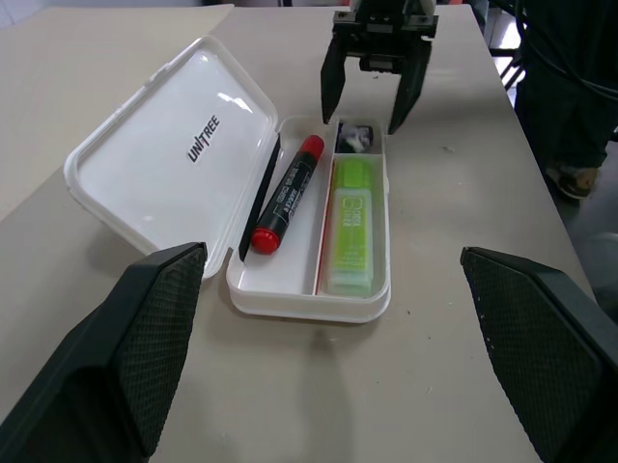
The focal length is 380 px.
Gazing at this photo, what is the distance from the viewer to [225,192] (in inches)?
9.34

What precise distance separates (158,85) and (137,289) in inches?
7.28

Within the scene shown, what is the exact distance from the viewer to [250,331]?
0.193 metres

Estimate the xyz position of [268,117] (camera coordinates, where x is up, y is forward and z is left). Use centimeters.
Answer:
(9.6, 31.5, 3.3)

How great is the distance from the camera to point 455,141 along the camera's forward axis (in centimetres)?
30.9

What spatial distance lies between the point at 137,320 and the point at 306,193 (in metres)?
0.211

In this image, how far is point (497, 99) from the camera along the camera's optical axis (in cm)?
35.9

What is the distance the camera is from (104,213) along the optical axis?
0.160m

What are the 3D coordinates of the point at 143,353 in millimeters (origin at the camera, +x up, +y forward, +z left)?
(-21, 65, 28)

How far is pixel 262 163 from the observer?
0.281 m

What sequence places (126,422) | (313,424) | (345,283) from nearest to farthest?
(126,422) < (313,424) < (345,283)

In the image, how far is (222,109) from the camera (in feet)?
0.870

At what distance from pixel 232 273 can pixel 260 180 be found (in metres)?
0.086

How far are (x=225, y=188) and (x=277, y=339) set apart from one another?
0.333 feet

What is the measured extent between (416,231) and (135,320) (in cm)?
20.3

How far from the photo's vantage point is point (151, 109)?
0.207 meters

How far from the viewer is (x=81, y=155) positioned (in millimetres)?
160

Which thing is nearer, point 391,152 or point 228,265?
point 228,265

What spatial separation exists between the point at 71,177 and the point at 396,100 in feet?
0.670

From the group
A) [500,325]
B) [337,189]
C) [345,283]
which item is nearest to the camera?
[500,325]

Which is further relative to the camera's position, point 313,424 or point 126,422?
point 313,424

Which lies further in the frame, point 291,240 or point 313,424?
point 291,240

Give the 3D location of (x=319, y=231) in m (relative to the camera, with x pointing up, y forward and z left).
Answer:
(0.001, 0.242, -0.006)
